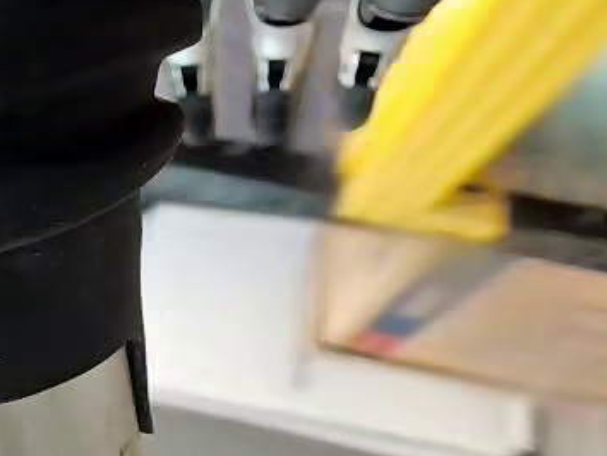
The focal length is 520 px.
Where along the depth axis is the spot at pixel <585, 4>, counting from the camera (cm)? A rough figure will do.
about 20 centimetres

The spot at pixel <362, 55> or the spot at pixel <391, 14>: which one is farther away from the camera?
the spot at pixel <362, 55>

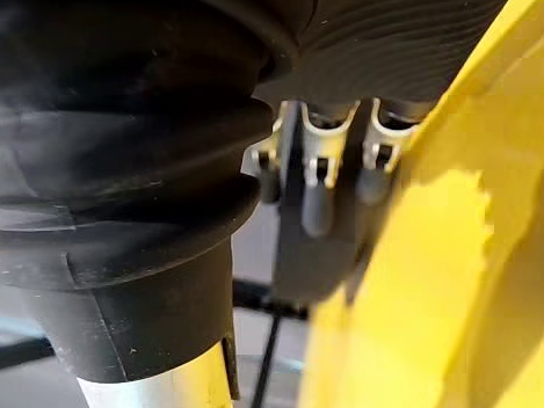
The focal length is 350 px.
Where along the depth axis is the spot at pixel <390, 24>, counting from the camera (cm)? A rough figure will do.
about 7 centimetres

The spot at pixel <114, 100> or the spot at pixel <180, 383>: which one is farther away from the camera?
the spot at pixel <180, 383>

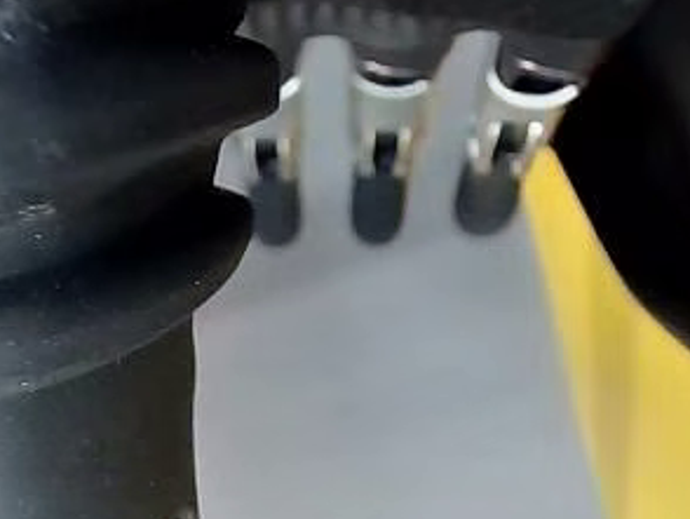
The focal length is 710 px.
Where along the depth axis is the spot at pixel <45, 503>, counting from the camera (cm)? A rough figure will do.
about 7 centimetres

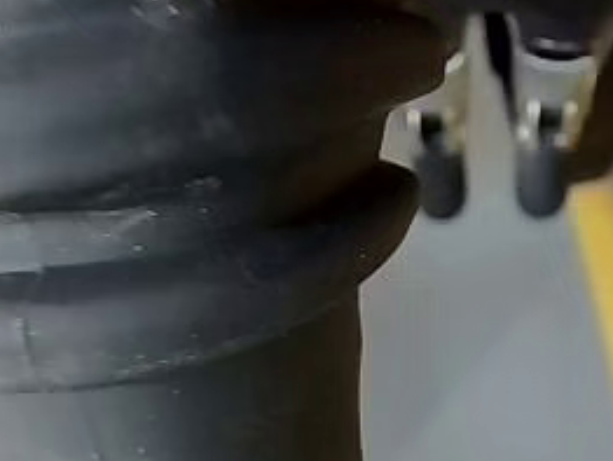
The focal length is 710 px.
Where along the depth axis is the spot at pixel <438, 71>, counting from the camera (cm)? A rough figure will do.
about 7 centimetres

